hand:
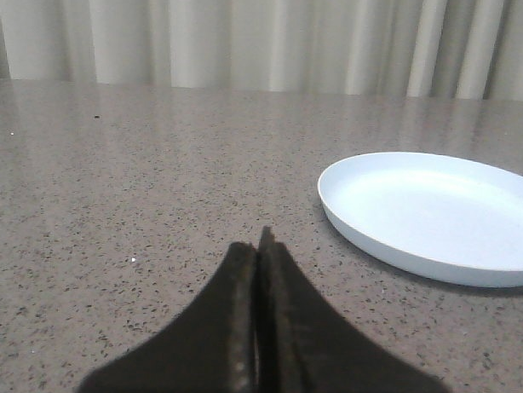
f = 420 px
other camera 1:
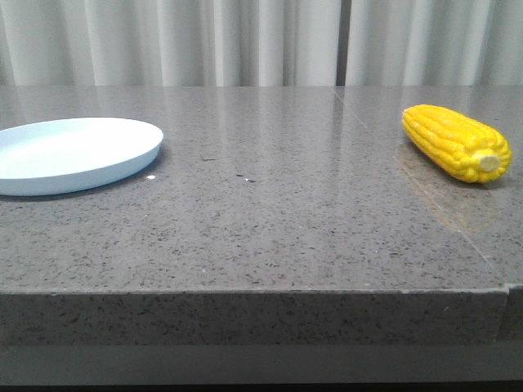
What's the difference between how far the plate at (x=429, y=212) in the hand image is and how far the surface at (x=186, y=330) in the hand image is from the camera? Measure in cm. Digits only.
26.3
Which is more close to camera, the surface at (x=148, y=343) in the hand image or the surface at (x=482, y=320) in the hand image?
surface at (x=148, y=343) in the hand image
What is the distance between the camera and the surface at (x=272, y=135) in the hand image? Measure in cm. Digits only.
50.4
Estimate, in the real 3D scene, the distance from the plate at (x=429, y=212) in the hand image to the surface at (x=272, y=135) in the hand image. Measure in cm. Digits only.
22.4
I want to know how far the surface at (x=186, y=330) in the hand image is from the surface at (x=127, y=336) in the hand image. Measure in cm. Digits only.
15.1
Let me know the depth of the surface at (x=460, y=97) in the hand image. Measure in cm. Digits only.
72.8
